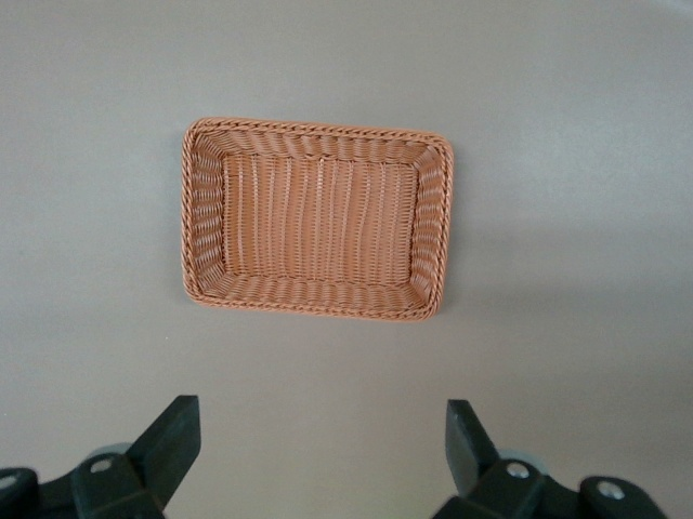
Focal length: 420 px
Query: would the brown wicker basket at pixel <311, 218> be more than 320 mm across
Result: nope
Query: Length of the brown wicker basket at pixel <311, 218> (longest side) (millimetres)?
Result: 346 mm
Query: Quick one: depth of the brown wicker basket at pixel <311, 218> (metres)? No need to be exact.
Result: 0.60 m
